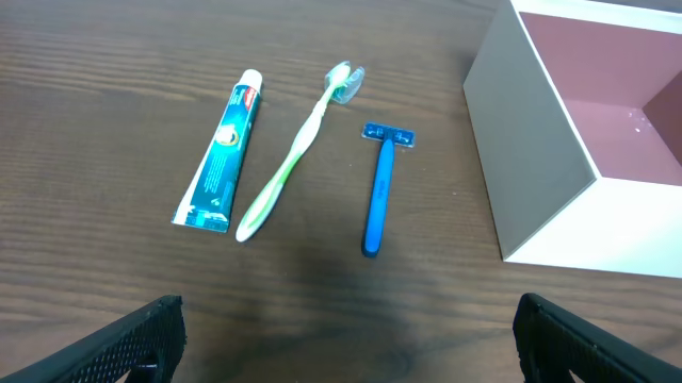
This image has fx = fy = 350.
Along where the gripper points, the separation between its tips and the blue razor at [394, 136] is 20 centimeters.
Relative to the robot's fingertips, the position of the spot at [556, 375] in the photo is lower.
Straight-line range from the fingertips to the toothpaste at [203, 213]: 15 centimeters.
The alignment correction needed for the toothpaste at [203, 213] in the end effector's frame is 9 centimeters to the left and 4 centimeters down.
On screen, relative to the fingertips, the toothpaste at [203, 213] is higher.
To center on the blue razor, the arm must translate right.
